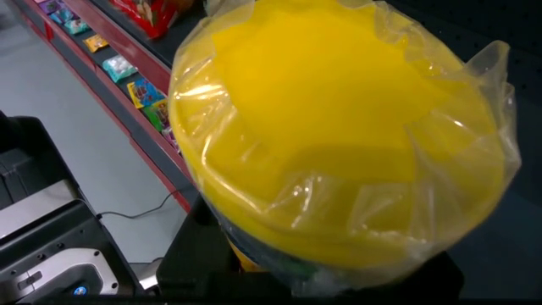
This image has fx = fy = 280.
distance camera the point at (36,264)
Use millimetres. 404 mm
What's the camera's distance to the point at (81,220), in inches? 17.5 in
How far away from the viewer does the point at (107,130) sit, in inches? 58.9 in
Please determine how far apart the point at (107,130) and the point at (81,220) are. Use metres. 1.218 m
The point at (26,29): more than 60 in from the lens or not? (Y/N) Y
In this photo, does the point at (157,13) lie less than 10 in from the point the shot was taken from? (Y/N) N
